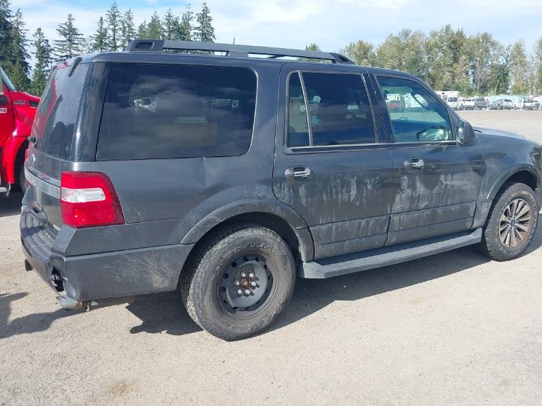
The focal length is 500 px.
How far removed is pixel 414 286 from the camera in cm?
477

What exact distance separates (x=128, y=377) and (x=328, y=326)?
157 cm

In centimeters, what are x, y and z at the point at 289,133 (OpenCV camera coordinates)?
(14, -54, 383)

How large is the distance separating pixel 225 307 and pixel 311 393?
3.09 ft

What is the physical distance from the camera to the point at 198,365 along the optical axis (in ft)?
11.2

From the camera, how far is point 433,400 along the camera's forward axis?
3.01 meters

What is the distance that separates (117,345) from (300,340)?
1352 millimetres

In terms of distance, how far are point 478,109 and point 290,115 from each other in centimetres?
6739

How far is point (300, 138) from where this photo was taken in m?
3.88

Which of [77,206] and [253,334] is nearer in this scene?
[77,206]

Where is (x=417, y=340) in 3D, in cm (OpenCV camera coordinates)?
(111, 103, 374)

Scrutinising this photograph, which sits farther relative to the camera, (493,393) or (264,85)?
(264,85)

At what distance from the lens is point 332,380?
322cm

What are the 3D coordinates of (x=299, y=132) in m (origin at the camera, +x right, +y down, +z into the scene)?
(0.22, -0.55, 3.88)

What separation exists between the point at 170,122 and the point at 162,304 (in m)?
1.78

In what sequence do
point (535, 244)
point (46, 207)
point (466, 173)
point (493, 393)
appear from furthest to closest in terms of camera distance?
point (535, 244) → point (466, 173) → point (46, 207) → point (493, 393)

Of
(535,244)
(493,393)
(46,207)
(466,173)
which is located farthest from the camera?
(535,244)

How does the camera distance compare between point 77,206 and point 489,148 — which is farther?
point 489,148

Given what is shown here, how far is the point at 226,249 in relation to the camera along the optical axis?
3.55 m

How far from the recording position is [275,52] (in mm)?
4208

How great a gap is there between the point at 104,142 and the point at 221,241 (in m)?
1.04

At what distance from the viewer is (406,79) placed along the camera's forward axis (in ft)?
15.5

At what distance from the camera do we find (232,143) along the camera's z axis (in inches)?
141
